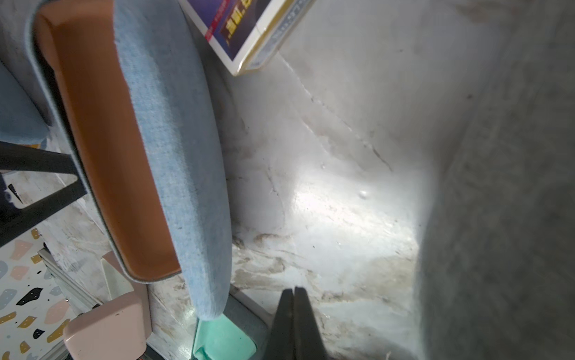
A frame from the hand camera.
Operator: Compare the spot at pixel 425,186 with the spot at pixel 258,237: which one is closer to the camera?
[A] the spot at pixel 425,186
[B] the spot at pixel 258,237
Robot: A
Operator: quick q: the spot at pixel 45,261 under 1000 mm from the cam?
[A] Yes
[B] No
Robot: A
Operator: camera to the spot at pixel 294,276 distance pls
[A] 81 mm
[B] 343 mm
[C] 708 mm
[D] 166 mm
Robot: D
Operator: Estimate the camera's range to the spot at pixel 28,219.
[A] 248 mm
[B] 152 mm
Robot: B
